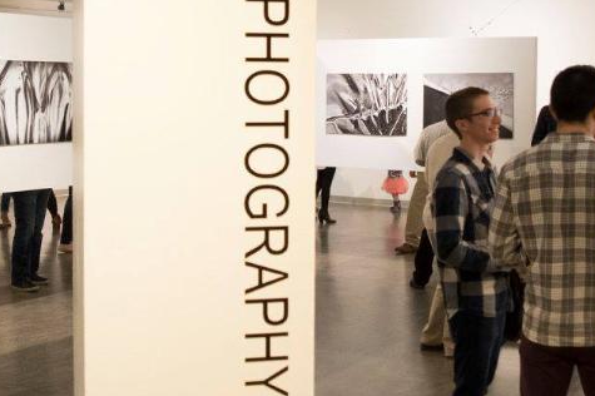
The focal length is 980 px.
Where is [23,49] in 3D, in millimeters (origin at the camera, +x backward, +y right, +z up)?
(-8629, -2449, 1326)

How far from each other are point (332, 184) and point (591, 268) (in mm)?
12854

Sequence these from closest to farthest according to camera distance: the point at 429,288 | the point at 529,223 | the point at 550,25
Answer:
the point at 529,223 → the point at 429,288 → the point at 550,25

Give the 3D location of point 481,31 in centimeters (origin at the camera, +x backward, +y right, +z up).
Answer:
(-1459, 275, 249)

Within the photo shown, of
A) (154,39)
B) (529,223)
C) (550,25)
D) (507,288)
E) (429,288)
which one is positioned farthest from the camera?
(550,25)

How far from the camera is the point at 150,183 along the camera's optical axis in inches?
90.3

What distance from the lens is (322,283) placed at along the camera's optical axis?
919 centimetres

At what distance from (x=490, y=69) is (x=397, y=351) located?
5.52m

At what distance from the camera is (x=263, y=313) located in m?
2.44

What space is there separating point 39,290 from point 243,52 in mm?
6658

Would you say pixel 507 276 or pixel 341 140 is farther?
pixel 341 140

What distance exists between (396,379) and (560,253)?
3038mm

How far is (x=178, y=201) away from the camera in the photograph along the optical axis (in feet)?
7.62

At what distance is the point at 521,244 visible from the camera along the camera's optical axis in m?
3.41

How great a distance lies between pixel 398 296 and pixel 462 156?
4722 millimetres

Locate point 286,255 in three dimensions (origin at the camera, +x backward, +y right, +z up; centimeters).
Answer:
(-245, -3, -14)

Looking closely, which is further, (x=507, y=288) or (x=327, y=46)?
(x=327, y=46)

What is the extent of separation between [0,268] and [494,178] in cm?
667

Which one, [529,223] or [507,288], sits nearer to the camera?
[529,223]

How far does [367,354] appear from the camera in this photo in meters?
6.67

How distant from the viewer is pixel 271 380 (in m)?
2.47

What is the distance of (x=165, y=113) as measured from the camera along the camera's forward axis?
2293mm

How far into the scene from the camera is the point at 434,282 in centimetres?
914
